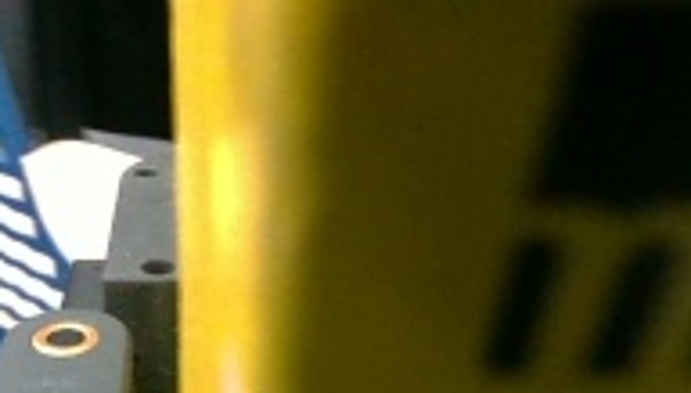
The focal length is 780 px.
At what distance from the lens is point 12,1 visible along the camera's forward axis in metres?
1.495

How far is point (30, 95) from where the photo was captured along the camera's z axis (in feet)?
5.203

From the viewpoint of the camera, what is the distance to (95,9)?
1.562 m

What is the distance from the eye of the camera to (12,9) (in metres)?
1.503

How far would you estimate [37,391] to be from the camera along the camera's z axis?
66mm

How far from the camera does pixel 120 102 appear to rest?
1.644 m

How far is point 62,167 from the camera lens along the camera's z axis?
2.054 ft
